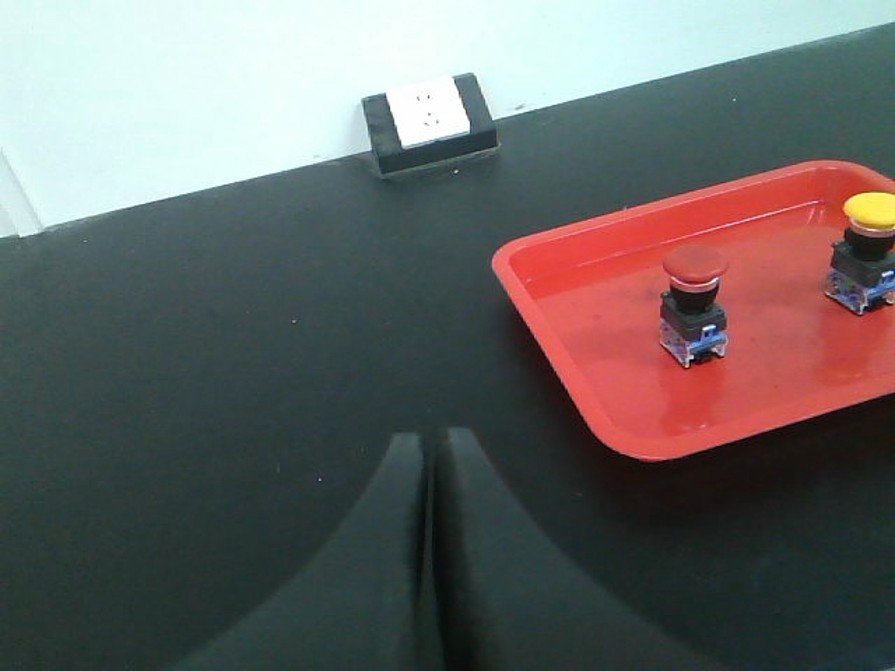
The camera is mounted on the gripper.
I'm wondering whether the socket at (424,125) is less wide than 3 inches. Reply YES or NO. NO
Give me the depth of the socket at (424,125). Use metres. That's 0.822 metres.
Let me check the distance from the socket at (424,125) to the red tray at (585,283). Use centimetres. The distance is about 34.9 centimetres.
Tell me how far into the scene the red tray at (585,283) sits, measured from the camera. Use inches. 22.3 inches, roughly.
